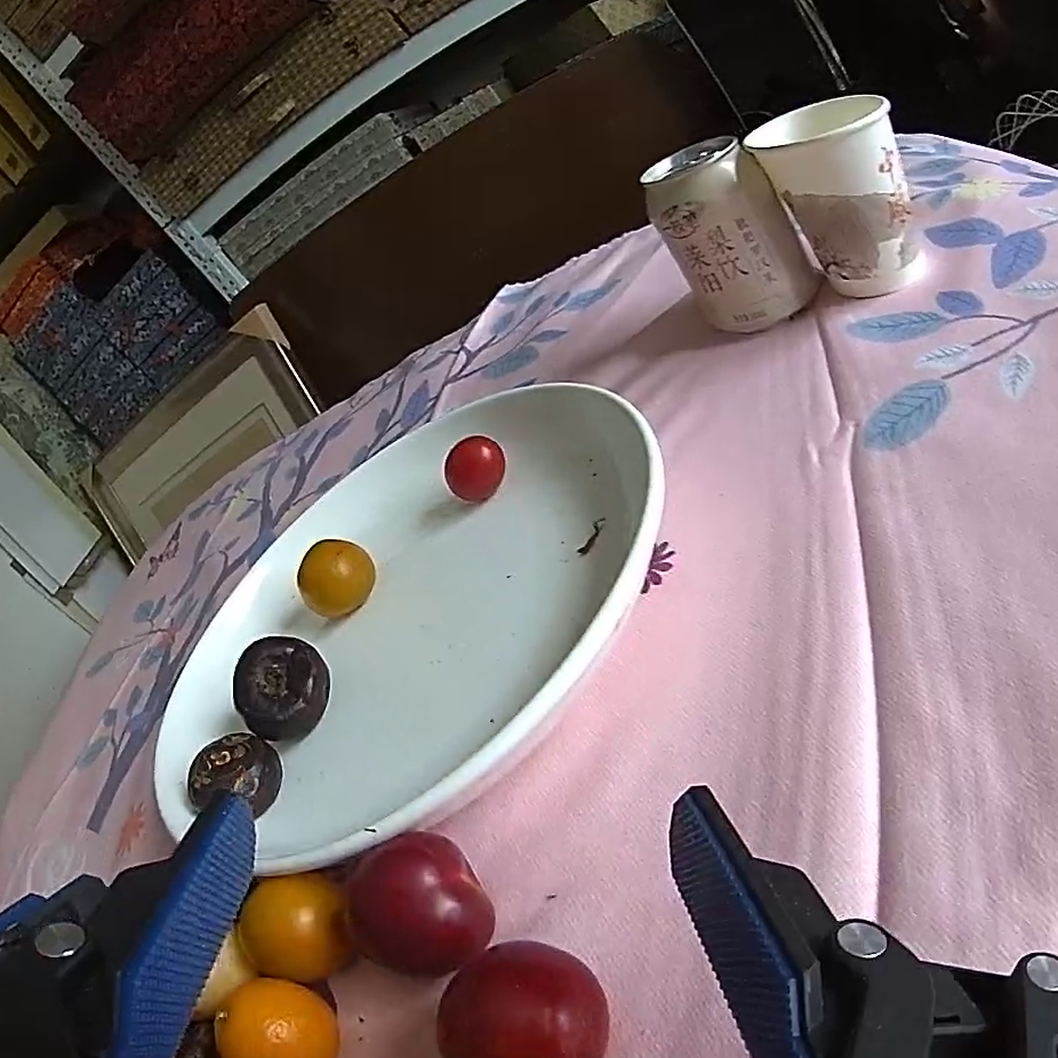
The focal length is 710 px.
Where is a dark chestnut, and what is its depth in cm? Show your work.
Pixel: (279, 681)
Edge pixels: (281, 635), (281, 740)
Apparent size = 740 - 635 = 105 px
Physical size ~ 4.4 cm
Depth = focal length * physical size / apparent size = 710 * 4.4 / 105 = 29.8 cm
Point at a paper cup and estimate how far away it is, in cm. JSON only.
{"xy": [832, 160], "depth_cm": 21.4}
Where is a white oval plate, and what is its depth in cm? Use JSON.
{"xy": [489, 614], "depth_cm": 27.4}
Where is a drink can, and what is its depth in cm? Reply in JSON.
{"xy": [711, 201], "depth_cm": 26.0}
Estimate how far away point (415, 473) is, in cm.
37.0
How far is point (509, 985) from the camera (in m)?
0.133
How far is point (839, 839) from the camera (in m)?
0.140
